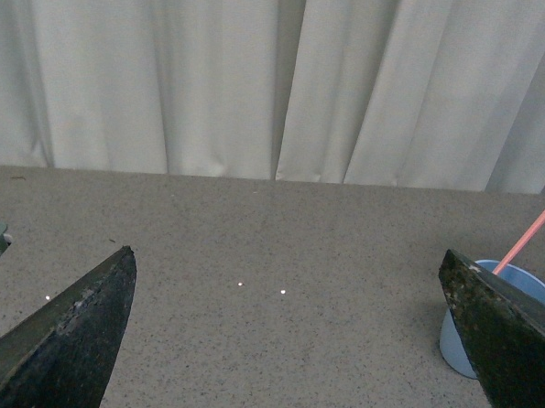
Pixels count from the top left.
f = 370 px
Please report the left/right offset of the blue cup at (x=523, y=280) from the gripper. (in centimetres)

Right 25.4 cm.

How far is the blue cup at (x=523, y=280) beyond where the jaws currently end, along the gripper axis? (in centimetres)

Approx. 18.3 cm.

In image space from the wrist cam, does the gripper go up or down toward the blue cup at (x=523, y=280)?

Down.

